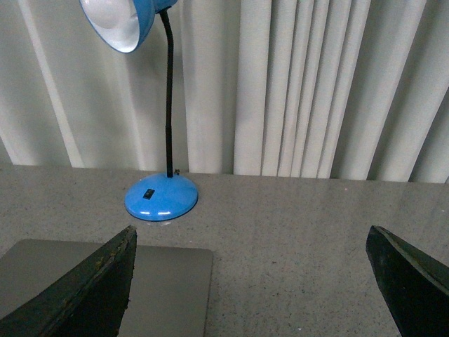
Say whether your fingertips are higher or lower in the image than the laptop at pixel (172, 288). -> higher
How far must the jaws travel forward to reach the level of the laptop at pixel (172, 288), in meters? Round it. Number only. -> 0.17
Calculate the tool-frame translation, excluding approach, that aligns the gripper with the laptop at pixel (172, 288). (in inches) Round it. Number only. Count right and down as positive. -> [-3, 10]
